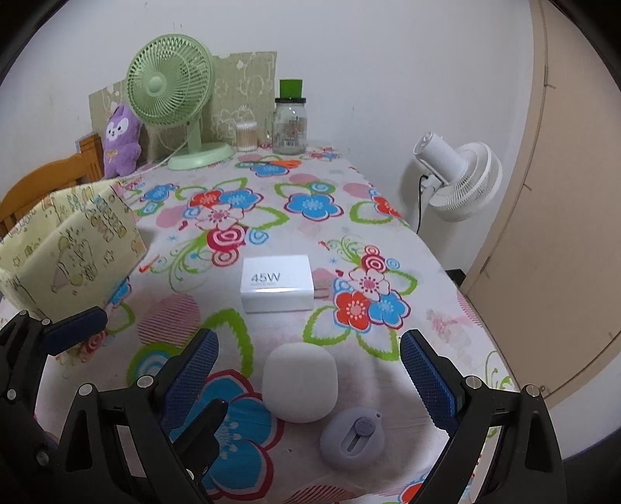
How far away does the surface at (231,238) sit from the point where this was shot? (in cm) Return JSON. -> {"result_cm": 26}
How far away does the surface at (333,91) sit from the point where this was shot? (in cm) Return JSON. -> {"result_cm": 53}
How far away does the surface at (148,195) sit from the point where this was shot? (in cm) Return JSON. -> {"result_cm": 36}
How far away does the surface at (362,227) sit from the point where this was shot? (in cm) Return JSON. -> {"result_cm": 29}
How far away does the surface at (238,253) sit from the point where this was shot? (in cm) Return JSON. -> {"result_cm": 24}
